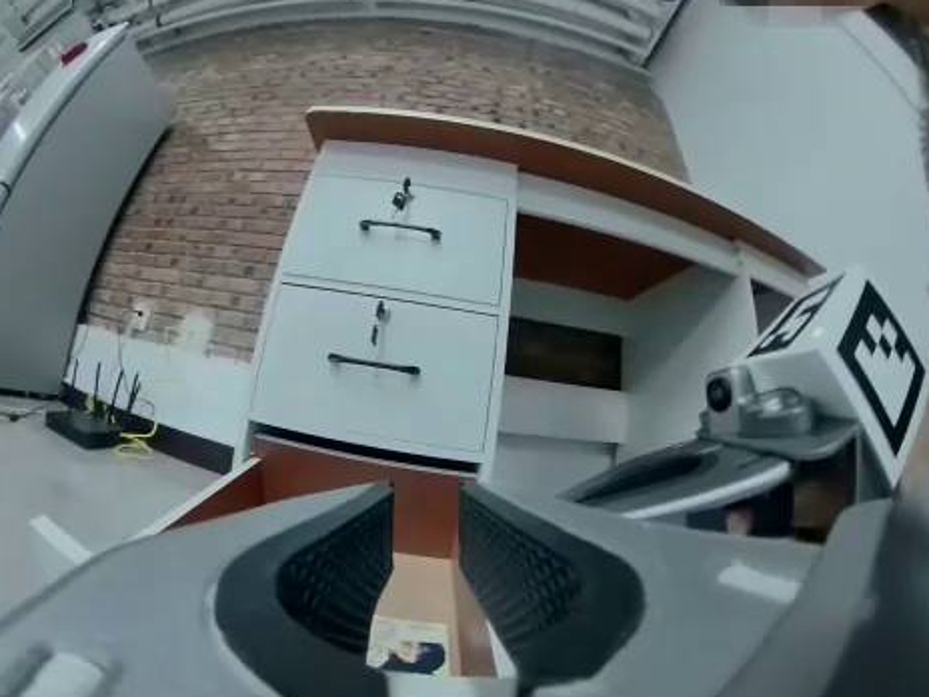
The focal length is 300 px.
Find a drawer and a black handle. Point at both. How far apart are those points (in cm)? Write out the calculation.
Drawer: pixel (315, 393), depth ≈ 36.0 cm
Black handle: pixel (405, 369), depth ≈ 35.9 cm
Offset across the image ≈ 11.8 cm
Depth offset = 36.0 - 35.9 = 0.1 cm
Distance = √(offset across the image² + depth offset²) = √(11.8² + 0.1²) = 11.8 cm
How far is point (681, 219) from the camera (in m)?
0.467
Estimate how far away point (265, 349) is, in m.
0.369
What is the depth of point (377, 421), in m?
0.357
